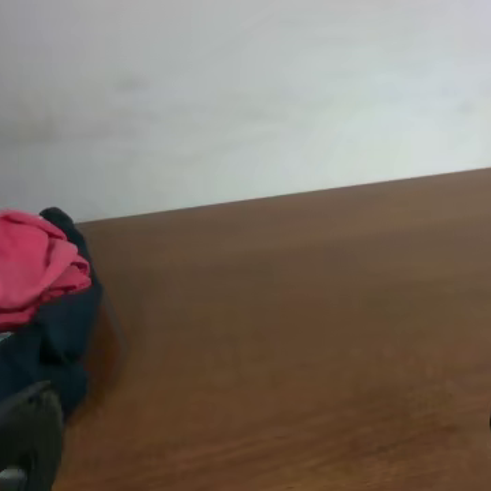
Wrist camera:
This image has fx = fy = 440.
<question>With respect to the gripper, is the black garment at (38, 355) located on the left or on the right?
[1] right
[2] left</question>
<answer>[2]</answer>
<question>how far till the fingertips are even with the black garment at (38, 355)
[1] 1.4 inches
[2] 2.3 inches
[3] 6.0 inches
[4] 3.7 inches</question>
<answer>[3]</answer>
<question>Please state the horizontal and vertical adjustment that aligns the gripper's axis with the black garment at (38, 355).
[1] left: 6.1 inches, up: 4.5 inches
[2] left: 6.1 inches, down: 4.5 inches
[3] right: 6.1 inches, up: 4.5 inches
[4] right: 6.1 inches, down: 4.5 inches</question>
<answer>[2]</answer>
